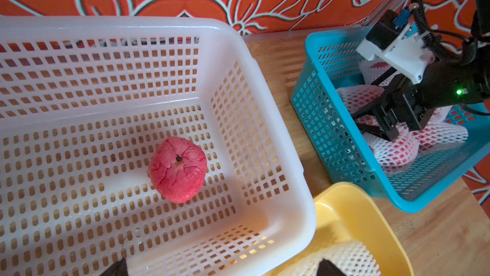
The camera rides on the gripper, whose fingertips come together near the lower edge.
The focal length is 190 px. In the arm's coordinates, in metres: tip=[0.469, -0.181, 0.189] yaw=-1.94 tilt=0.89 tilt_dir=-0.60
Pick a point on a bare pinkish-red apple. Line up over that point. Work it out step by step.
Bare pinkish-red apple: at (178, 166)
Where the gripper would land: (192, 257)
Error right in the image ≈ -0.023 m
Error up in the image ≈ 0.083 m
Image right, in the arm's axes = (cos(yaw), sin(yaw)) = (cos(-1.94), sin(-1.94)) = (-0.361, -0.933)
Image up, in the arm's axes = (-sin(yaw), cos(yaw)) = (0.933, -0.361)
Move = error right * image right + error up * image up = -0.023 * (-0.361, -0.933) + 0.083 * (0.933, -0.361) = (0.086, -0.009) m
New position = tip + move = (0.469, -0.181) + (0.086, -0.009) = (0.555, -0.190) m
Length of the move = sqrt(0.086^2 + (-0.009)^2) = 0.086 m
Already lined up (within 0.02 m)? 0.086 >= 0.02, so no
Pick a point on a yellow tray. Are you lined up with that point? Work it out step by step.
Yellow tray: at (350, 218)
Where the gripper would land: (192, 257)
Error right in the image ≈ 0.247 m
Error up in the image ≈ 0.047 m
Image right, in the arm's axes = (cos(yaw), sin(yaw)) = (cos(-1.94), sin(-1.94)) = (-0.361, -0.933)
Image up, in the arm's axes = (-sin(yaw), cos(yaw)) = (0.933, -0.361)
Move = error right * image right + error up * image up = 0.247 * (-0.361, -0.933) + 0.047 * (0.933, -0.361) = (-0.045, -0.247) m
New position = tip + move = (0.469, -0.181) + (-0.045, -0.247) = (0.424, -0.428) m
Length of the move = sqrt((-0.045)^2 + (-0.247)^2) = 0.251 m
Lined up (within 0.02 m)? 0.251 >= 0.02, so no
